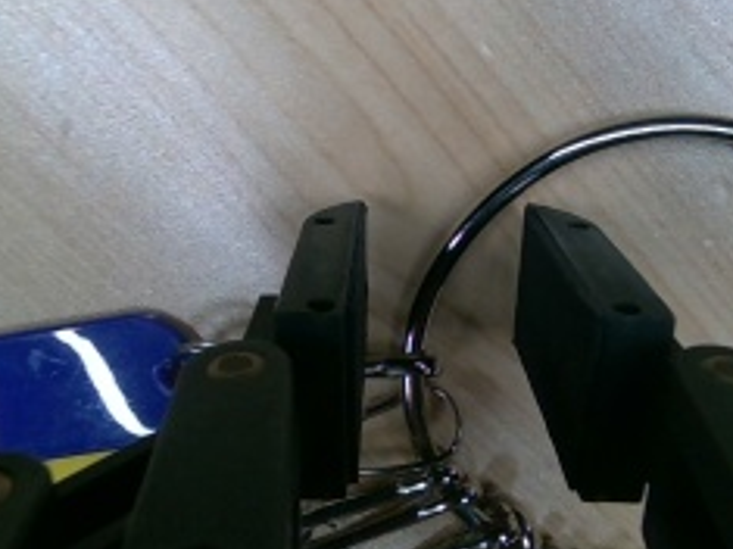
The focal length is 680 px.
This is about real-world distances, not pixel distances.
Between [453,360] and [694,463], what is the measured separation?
0.192 feet

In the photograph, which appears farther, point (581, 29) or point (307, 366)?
point (581, 29)

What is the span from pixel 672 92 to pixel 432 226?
4.3 cm

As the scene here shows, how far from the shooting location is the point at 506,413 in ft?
0.40

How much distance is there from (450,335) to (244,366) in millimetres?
53

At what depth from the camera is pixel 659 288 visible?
0.11m

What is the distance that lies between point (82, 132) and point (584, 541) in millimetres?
114

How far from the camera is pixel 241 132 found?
0.11 metres

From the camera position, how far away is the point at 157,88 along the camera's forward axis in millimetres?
104

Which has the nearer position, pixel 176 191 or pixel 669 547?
pixel 669 547

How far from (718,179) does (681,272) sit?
16 millimetres

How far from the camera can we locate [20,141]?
10.7 cm

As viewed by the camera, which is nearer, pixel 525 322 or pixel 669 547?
pixel 669 547

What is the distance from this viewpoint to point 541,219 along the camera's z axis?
98 mm

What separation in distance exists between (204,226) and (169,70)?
25mm

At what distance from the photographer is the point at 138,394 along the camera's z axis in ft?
0.38

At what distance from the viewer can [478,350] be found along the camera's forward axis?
0.384 ft

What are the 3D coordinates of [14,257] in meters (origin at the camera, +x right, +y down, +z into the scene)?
(-0.058, -0.003, 0.113)

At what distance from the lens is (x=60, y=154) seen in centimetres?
10.7

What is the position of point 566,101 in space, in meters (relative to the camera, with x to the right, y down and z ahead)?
(0.031, -0.027, 0.103)

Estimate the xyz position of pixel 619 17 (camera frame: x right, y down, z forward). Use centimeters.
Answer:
(3.8, -3.9, 9.9)
